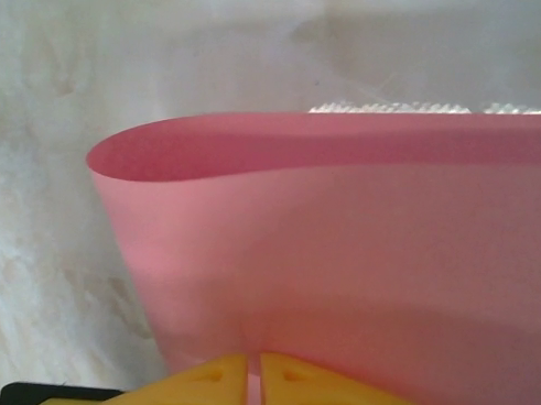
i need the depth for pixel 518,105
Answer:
64 mm
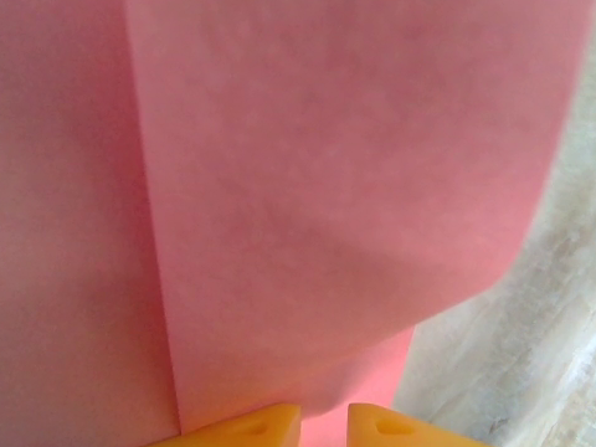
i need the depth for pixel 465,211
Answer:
103 mm
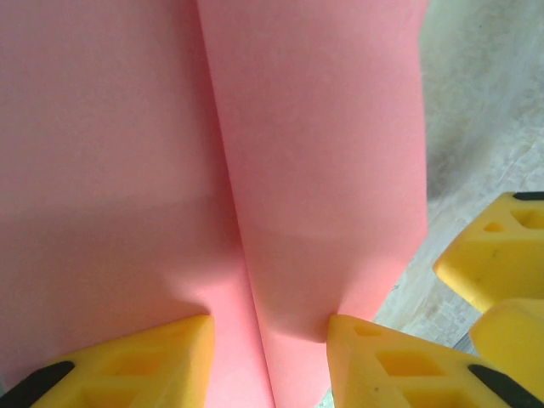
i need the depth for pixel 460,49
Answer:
117 mm
